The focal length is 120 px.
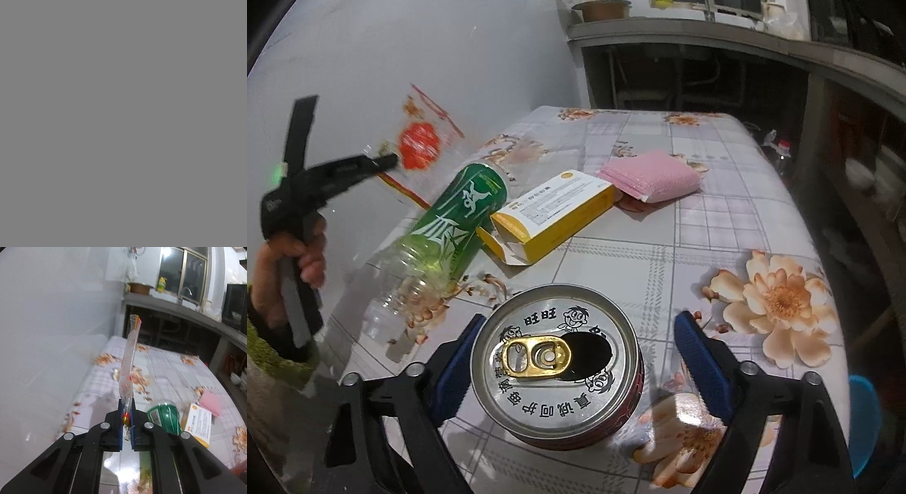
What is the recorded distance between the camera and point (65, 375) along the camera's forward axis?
20.9cm

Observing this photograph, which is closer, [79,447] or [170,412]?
[79,447]

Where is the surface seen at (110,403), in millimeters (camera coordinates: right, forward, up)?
(-31, 255, -74)

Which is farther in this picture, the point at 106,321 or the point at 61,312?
the point at 106,321

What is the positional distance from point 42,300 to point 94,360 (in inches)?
12.00

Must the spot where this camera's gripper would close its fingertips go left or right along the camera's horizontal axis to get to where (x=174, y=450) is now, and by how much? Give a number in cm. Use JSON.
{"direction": "right", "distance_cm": 3.5}

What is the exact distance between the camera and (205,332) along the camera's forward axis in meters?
1.12

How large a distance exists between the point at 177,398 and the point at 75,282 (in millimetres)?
382

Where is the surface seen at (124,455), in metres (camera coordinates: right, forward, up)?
(0.001, 0.163, -0.146)

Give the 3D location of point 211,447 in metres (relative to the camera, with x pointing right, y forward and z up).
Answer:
(0.208, 0.168, -0.179)

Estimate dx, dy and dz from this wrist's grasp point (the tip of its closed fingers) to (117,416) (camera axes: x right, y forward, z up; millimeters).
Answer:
(-6, -35, 1)

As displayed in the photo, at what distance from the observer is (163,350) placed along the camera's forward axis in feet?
2.07

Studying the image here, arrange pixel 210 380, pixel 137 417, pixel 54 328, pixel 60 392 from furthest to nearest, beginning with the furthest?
pixel 210 380, pixel 60 392, pixel 54 328, pixel 137 417

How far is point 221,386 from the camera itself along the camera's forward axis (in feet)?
1.31

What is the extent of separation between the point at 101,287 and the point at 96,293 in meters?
0.04

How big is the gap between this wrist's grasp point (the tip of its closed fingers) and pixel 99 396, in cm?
15.0

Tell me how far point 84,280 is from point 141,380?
31.8 centimetres

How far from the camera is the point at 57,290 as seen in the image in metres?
0.13

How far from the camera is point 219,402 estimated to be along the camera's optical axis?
26.5 cm

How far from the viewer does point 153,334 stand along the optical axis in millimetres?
1338

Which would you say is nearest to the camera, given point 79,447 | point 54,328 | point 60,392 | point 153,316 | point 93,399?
point 79,447

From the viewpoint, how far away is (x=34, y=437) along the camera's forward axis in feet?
0.36

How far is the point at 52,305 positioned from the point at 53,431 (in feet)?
0.68

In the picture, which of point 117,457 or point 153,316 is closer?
point 117,457

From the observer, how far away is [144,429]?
7.7cm

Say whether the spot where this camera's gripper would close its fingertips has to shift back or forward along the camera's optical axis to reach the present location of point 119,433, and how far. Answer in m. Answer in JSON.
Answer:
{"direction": "back", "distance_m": 0.054}

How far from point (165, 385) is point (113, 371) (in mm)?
169
